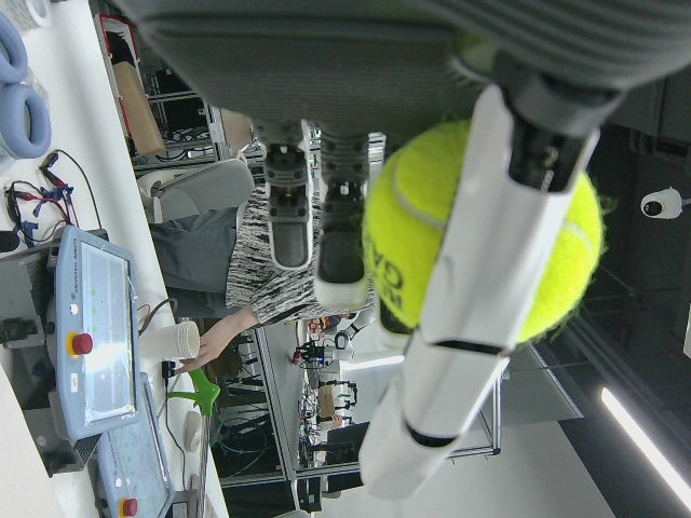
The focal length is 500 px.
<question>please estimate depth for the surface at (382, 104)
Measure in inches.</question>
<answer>4 in</answer>
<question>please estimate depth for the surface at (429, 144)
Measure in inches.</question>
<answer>4 in</answer>
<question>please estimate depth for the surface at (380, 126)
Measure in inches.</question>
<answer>4 in</answer>
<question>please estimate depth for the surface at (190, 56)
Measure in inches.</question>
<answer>3 in</answer>
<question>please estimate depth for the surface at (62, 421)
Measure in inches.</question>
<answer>26 in</answer>
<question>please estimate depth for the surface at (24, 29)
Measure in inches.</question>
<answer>31 in</answer>
